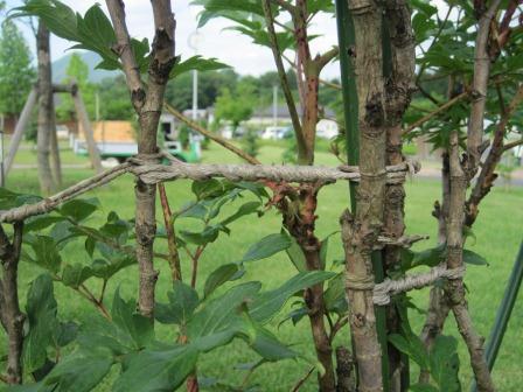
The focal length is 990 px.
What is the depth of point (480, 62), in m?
1.041
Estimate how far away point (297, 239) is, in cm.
101.2
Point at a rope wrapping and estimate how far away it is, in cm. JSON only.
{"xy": [412, 282], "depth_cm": 94.8}
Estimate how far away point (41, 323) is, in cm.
94.4
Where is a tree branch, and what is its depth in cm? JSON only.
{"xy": [211, 135], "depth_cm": 105.2}
